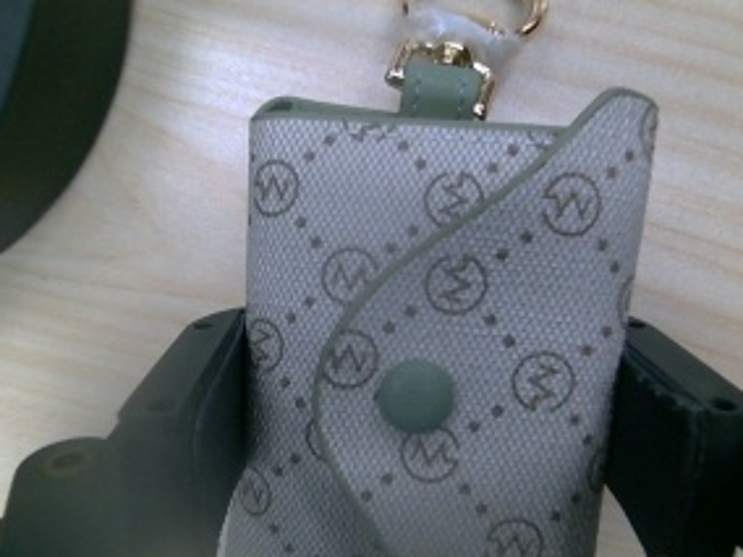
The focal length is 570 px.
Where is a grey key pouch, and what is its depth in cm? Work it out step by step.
Location: (435, 380)
Opposite edges: (253, 347), (616, 370)
Size in the image = sqrt((616 - 253)^2 + (370 - 347)^2) = 364 px
Physical size ≈ 5.2 cm
Distance from the camera = focal length * physical size / size in the image = 570 * 5.2 / 364 = 8.1 cm
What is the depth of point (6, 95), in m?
0.10
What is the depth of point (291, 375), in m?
0.08
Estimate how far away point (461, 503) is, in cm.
8.1
